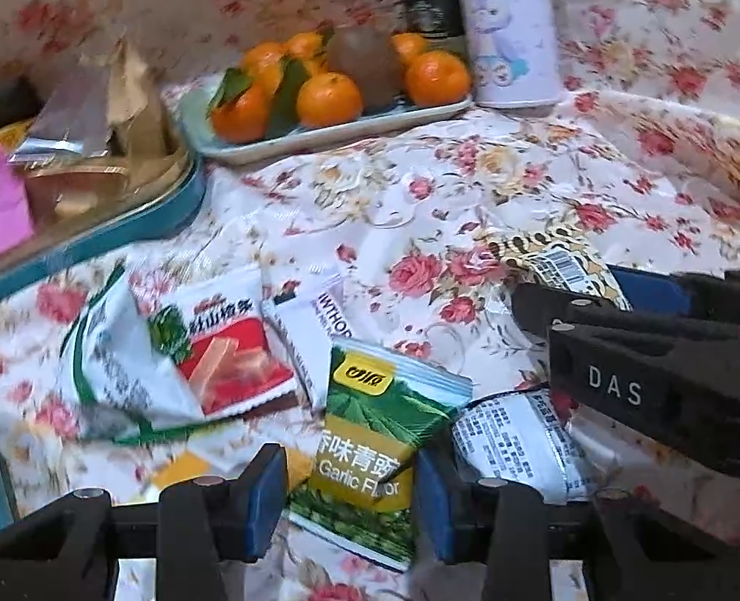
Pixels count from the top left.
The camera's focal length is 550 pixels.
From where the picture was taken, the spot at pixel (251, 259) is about 25.3 centimeters away.
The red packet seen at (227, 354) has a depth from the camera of 20.9 centimeters.
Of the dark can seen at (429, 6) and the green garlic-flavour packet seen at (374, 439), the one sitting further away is the dark can.
